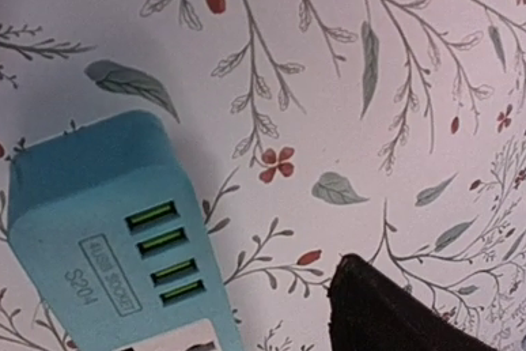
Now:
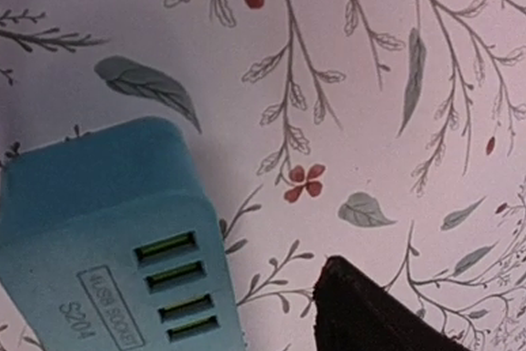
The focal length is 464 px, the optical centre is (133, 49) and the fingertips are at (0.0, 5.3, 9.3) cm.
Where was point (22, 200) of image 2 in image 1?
[29, 184]
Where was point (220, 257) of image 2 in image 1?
[200, 225]
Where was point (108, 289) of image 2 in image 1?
[105, 255]
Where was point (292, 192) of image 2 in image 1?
[267, 173]
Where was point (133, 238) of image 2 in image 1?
[124, 209]
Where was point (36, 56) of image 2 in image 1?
[35, 63]
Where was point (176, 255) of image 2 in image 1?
[161, 223]
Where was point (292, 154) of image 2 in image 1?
[263, 138]
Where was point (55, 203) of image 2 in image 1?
[57, 183]
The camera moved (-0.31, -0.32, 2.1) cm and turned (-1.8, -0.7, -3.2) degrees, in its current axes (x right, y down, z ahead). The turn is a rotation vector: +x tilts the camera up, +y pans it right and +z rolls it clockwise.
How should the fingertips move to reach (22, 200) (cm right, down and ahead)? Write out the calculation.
In image 1: (29, 184)
Lens distortion: large, but it has little effect on this depth
Corrected for the turn = (29, 184) rotated by (1.8, 0.7, 3.2) degrees = (29, 162)
Shift in y = 162 - 200 = -38 px
Pixels from centre = 162 - 49 = 113 px
Depth = (focal length * move down - pixels from centre * move ahead) / shift = (464 * (-0.32) - 113 * 2.1) / (-38) = (-148.48 - 237.3) / (-38) = -385.78 / (-38) = 10.2 cm
Right of the camera: about -2.6 cm
Down from the camera: about 3.5 cm
From the fingertips = (right, down, depth) - fingertips = (-2.6, 3.5, 10.2) - (0.0, 5.3, 9.3) = (-2.6, -1.8, 0.9) cm
Between the fingers? no
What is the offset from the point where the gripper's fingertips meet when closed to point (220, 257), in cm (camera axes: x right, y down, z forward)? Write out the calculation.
In image 1: (200, 225)
Lens distortion: too large to triangulate
Estimated depth: about 9.4 cm
Right of the camera: about 1.9 cm
Down from the camera: about 4.6 cm
From the fingertips = (right, down, depth) - fingertips = (1.9, 4.6, 9.4) - (0.0, 5.3, 9.3) = (1.9, -0.7, 0.1) cm
Between the fingers? yes
